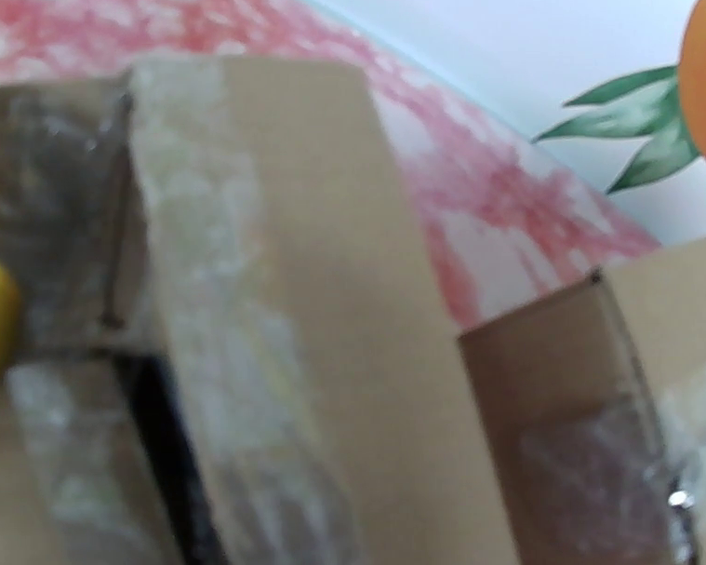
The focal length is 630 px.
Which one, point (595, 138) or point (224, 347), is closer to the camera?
point (224, 347)

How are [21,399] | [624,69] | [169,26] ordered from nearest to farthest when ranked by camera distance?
1. [21,399]
2. [169,26]
3. [624,69]

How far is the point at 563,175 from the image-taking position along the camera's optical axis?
1.485 ft

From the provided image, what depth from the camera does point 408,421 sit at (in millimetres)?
126

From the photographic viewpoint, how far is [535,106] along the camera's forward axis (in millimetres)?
451

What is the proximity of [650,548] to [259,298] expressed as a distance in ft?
0.458

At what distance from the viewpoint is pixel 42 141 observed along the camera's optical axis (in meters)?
0.124

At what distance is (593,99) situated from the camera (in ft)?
1.390

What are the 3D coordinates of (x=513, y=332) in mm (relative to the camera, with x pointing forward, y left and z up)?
(207, -55, -17)

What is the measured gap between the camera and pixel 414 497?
12.1 cm

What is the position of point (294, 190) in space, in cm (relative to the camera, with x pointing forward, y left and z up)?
(13.5, 1.3, 2.0)

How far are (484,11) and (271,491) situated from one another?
382 millimetres

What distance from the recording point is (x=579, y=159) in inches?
18.68

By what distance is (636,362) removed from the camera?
0.165 m

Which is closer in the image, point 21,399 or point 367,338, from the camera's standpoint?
point 21,399

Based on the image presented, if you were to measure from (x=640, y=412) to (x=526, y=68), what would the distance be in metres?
0.329

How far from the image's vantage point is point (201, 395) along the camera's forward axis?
0.360 feet

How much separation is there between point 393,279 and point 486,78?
1.168 feet

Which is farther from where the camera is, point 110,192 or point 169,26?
point 169,26

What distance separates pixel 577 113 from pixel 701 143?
104 millimetres

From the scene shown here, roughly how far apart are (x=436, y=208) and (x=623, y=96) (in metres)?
0.177

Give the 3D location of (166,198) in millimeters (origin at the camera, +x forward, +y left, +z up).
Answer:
(120, 37, 17)

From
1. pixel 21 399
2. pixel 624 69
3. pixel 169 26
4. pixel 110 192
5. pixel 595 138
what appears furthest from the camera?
pixel 595 138
